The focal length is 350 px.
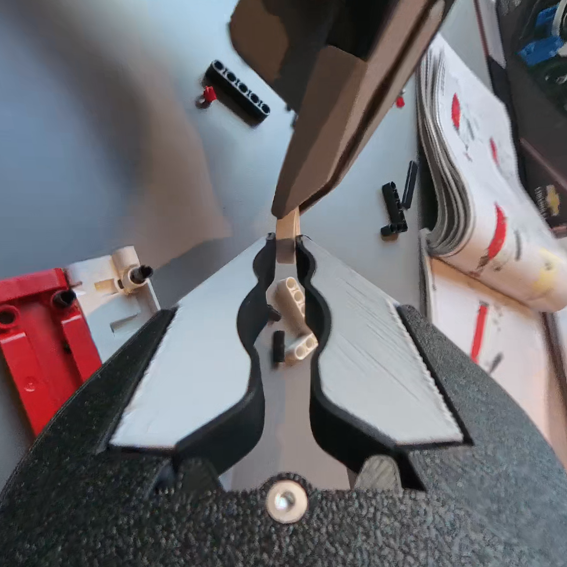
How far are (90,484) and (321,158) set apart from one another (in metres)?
0.112

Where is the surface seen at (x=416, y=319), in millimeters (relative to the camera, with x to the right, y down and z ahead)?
(35, 9, 92)

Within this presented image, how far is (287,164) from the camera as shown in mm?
129

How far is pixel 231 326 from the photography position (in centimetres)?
9.0

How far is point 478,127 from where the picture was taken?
0.382m

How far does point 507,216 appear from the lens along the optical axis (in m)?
0.288

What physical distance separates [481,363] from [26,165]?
1.040 feet

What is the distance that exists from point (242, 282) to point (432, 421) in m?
0.062

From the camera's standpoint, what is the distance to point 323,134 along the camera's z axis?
0.388ft

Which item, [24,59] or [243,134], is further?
[243,134]

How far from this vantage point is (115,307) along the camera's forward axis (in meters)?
0.136

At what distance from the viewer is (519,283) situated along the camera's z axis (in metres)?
0.301

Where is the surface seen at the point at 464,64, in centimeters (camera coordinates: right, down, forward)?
(21.0, -25.4, 40.0)

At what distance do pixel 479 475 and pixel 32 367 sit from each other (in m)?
0.127

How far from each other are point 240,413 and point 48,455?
0.033m

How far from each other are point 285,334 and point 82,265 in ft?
0.316

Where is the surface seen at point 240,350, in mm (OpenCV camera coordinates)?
(-10, 16, 83)

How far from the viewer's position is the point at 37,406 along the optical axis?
0.115 meters

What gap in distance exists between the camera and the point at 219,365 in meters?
0.079
